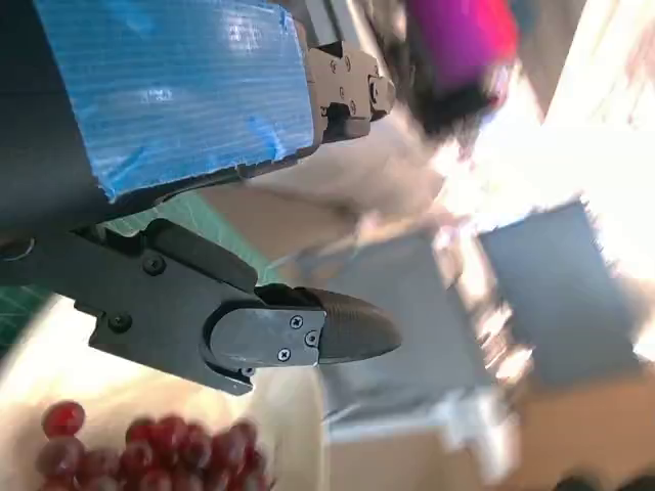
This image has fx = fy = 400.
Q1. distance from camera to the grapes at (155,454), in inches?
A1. 8.0in

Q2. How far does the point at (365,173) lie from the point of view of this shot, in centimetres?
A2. 227.0cm

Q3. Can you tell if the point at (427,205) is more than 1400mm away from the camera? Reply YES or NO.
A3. YES

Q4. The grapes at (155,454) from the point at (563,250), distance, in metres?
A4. 1.159m

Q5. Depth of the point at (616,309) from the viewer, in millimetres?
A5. 1066mm

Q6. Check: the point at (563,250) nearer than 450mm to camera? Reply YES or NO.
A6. NO

